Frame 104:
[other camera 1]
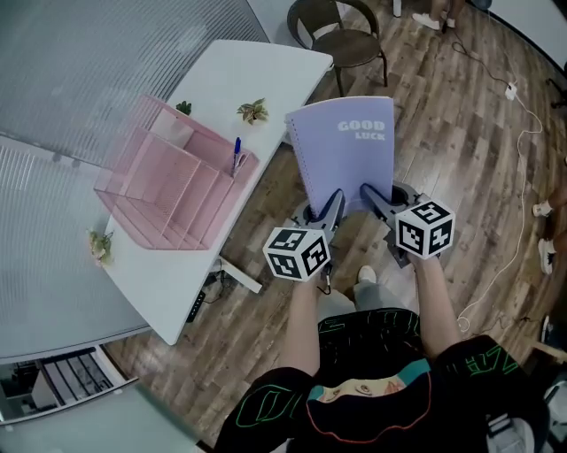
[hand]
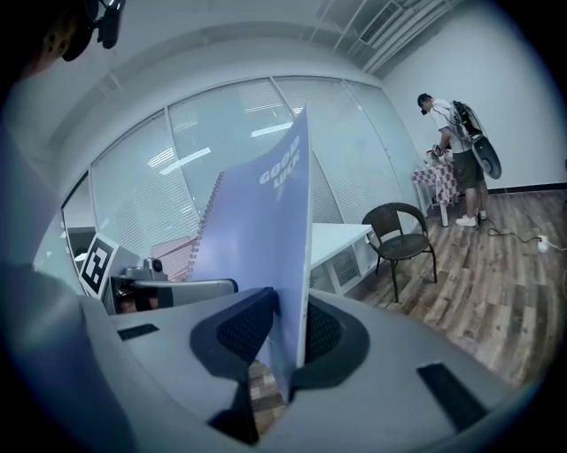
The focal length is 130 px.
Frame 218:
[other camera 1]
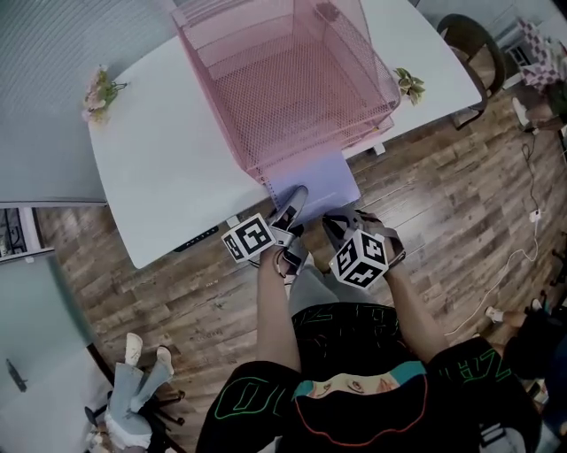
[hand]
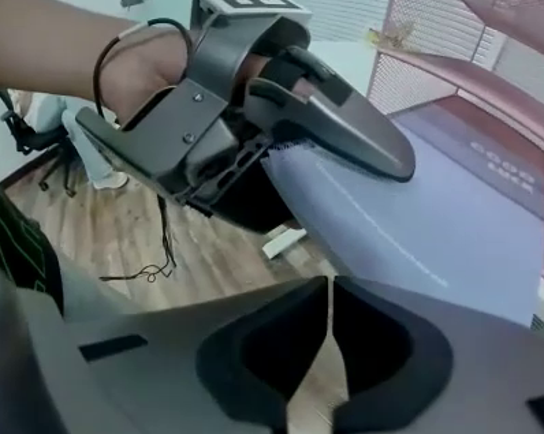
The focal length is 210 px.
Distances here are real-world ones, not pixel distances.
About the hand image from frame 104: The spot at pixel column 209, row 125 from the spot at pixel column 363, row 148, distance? 153.8 centimetres.
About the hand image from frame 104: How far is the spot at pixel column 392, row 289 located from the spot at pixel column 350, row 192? 95.8 centimetres.
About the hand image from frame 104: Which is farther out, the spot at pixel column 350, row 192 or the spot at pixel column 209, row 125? The spot at pixel column 350, row 192.
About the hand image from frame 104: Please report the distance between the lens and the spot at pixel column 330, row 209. 112.2 centimetres.
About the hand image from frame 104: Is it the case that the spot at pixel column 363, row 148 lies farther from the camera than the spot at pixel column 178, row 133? Yes.
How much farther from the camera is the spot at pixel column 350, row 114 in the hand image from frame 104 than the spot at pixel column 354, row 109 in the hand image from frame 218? 110.5 centimetres.
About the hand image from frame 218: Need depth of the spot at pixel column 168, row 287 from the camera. 91.4 centimetres.
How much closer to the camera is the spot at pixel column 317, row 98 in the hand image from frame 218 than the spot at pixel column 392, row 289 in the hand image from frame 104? 78.9 centimetres.
